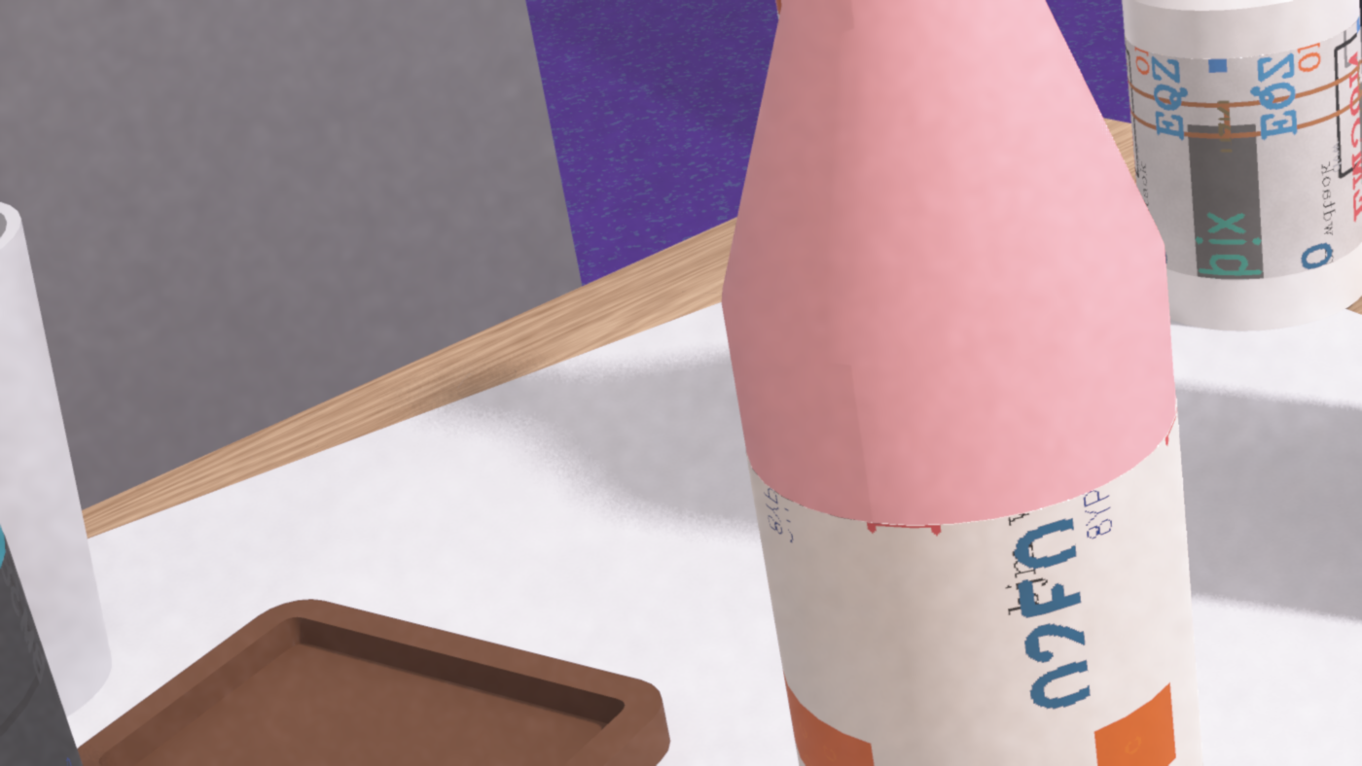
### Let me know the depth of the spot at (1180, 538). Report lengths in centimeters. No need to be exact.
30

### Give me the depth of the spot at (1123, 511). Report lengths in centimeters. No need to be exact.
29

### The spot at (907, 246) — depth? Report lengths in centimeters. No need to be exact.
27

